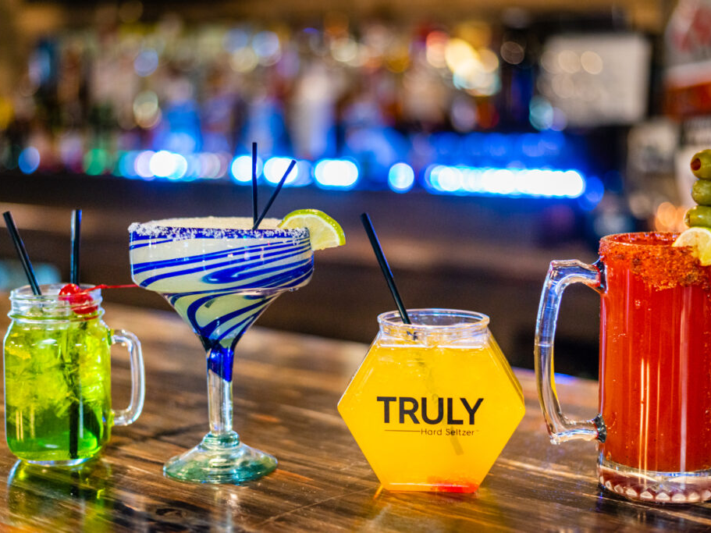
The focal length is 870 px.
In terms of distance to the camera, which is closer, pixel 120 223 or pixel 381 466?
pixel 381 466

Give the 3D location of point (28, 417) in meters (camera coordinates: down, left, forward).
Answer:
(0.15, 0.33, 0.87)

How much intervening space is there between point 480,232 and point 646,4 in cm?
121

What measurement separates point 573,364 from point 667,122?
1.21 meters

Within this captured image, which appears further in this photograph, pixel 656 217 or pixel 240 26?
pixel 240 26

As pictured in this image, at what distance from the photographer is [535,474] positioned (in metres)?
0.84

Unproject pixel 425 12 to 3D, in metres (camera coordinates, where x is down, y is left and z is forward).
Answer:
(-1.16, -0.32, 3.97)

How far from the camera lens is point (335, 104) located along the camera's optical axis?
3855mm

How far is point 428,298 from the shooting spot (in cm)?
333

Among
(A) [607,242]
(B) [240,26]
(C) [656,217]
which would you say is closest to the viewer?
(A) [607,242]

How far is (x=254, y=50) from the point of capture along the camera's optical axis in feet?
13.8

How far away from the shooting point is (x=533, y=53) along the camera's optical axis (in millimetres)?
3474

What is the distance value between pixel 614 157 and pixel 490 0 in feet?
3.14

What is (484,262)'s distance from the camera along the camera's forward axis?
321 cm

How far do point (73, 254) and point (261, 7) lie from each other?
3738mm

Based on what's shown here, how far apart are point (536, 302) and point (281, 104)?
1.61 m

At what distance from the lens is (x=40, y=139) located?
475cm

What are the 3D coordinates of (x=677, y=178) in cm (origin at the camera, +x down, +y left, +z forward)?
(-35, -129, 346)

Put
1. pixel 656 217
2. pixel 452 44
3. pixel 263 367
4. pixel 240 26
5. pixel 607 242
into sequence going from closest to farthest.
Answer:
pixel 607 242
pixel 263 367
pixel 656 217
pixel 452 44
pixel 240 26

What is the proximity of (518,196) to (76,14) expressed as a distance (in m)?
3.26

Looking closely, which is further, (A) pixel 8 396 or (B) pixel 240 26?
(B) pixel 240 26

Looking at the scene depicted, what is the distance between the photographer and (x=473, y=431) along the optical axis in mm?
791

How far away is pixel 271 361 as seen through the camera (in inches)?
53.5
